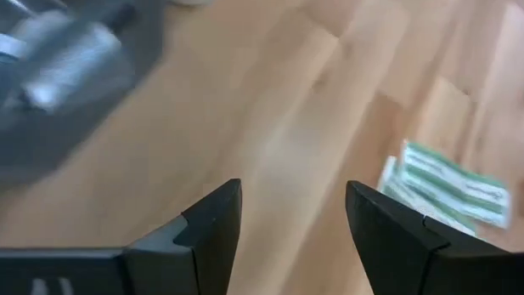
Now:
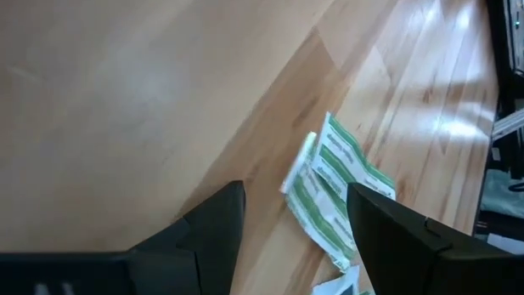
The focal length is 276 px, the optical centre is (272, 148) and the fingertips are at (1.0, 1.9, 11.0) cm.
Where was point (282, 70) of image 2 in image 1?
[361, 125]
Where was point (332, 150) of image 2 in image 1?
[417, 165]
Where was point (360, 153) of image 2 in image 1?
[451, 163]
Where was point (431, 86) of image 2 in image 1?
out of view
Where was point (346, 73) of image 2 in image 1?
[415, 108]
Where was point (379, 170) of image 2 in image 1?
[481, 174]
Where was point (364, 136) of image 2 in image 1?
[451, 148]
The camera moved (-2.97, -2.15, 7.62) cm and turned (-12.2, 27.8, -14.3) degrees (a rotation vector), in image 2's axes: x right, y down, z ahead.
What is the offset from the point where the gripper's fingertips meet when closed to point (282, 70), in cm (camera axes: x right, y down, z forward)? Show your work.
In image 1: (361, 125)
Lens distortion: small
Corrected for the turn = (361, 125) rotated by (12.2, -27.8, 14.3) degrees = (236, 72)
Parallax in x = 236 - 282 = -46 px
Pixels from centre = 236 - 272 = -36 px
Depth = (focal length * move right - pixels from centre * move ahead) / parallax = (276 * (-2.97) - (-36) * 7.62) / (-46) = (-819.72 - (-274.32)) / (-46) = -545.4 / (-46) = 11.9 cm
Right of the camera = (x - centre x) * depth / focal length = (282 - 272) * 11.9 / 276 = 0.4 cm
Down from the camera = (y - centre y) * depth / focal length = (70 - 148) * 11.9 / 276 = -3.4 cm
Offset = (right, down, depth) - fingertips = (0.4, -3.4, 11.9) - (1.0, 1.9, 11.0) = (-0.6, -5.3, 0.9) cm
If I closed now, would that point be between the fingertips? no
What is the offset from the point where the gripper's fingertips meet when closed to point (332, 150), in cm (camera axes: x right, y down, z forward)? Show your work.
In image 1: (417, 165)
Lens distortion: small
Corrected for the turn = (417, 165) rotated by (12.2, -27.8, 14.3) degrees = (272, 123)
Parallax in x = 272 - 332 = -60 px
Pixels from centre = 272 - 272 = 0 px
Depth = (focal length * move right - pixels from centre * move ahead) / parallax = (276 * (-2.97) - 0 * 7.62) / (-60) = (-819.72 - 0) / (-60) = -819.72 / (-60) = 13.7 cm
Right of the camera = (x - centre x) * depth / focal length = (332 - 272) * 13.7 / 276 = 3.0 cm
Down from the camera = (y - centre y) * depth / focal length = (150 - 148) * 13.7 / 276 = 0.1 cm
Offset = (right, down, depth) - fingertips = (3.0, 0.1, 13.7) - (1.0, 1.9, 11.0) = (2.0, -1.8, 2.7) cm
If I closed now, would that point be between the fingertips? no
